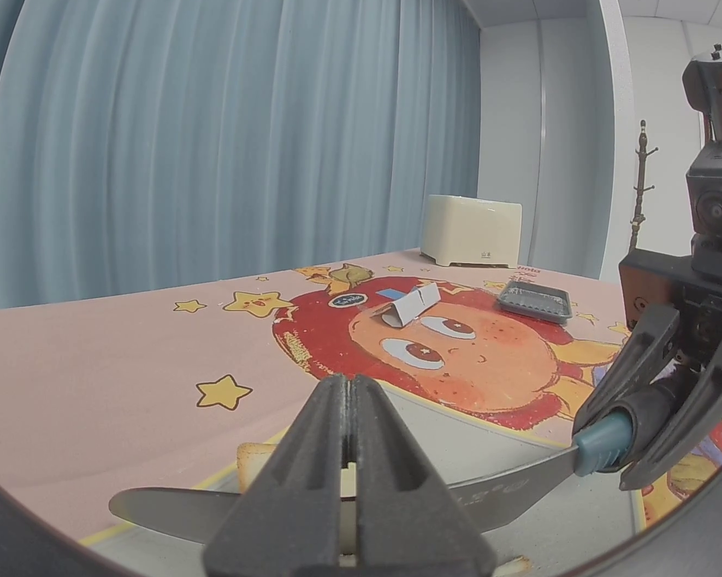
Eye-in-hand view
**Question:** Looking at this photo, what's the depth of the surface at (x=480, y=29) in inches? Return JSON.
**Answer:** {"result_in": 78.7}

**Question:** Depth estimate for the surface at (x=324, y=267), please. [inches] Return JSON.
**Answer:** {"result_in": 20.8}

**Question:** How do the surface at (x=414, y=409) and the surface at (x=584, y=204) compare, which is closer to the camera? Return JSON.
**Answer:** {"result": "surface at (x=414, y=409)"}

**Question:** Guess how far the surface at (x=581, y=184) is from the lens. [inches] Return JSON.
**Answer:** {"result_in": 79.5}

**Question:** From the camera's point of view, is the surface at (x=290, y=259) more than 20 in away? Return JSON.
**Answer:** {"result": true}

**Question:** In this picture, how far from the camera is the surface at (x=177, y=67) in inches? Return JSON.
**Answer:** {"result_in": 21.7}

